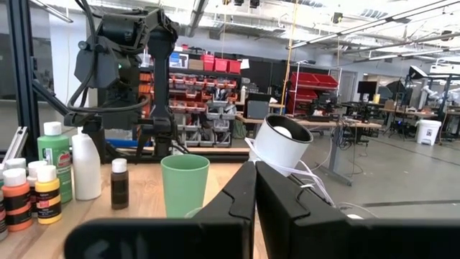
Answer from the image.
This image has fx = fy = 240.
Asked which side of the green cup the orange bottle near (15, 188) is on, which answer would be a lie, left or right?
right
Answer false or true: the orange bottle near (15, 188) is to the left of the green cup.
true
